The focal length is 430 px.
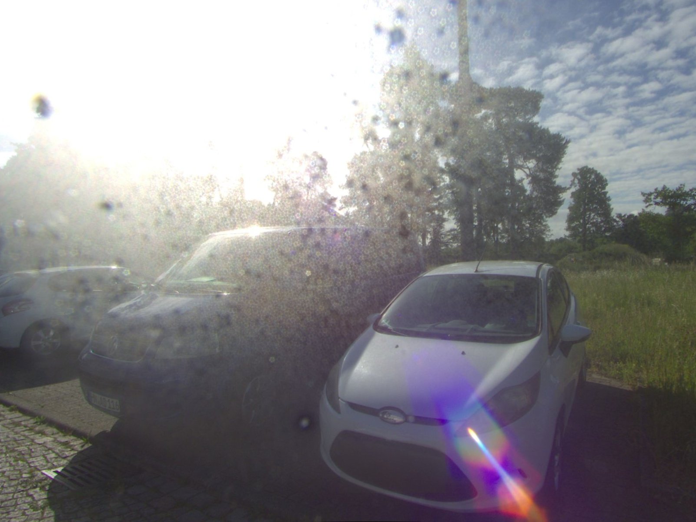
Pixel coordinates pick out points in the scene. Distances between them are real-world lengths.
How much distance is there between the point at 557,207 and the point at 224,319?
4449 cm

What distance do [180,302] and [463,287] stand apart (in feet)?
9.09

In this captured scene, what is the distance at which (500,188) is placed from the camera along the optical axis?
42497mm

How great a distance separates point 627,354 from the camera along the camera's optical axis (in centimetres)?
539

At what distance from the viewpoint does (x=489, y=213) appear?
188 ft

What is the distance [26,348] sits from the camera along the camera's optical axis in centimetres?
705

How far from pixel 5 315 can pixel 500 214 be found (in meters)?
51.0

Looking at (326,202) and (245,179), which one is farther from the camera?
(326,202)

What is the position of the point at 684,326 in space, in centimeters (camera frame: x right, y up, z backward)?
(470, -88, -574)

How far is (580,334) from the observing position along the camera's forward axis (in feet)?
10.0

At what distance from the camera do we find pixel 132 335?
363 cm

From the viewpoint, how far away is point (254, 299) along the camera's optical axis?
387 centimetres

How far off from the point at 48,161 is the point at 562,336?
28161 mm

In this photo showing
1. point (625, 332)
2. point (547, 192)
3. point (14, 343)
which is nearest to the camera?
point (625, 332)

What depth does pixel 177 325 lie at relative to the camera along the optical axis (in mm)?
3536

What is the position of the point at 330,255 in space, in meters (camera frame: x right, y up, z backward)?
(-0.19, 0.06, -4.85)

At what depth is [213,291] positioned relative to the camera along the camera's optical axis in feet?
13.0

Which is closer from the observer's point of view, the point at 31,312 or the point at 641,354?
the point at 641,354

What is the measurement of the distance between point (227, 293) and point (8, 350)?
674cm

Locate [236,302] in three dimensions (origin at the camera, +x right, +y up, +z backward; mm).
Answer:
(-953, -347, -3720)

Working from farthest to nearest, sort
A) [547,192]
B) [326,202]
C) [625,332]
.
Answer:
[326,202], [547,192], [625,332]

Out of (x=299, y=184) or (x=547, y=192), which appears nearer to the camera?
(x=547, y=192)

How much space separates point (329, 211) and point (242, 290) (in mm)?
57740
